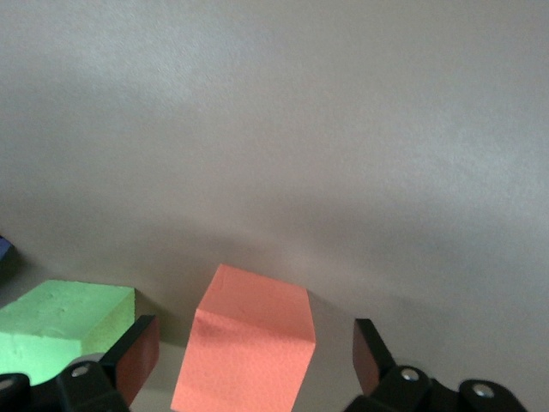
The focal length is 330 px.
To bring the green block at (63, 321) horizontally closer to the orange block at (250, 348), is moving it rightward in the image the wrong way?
no
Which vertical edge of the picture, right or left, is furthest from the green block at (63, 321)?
right
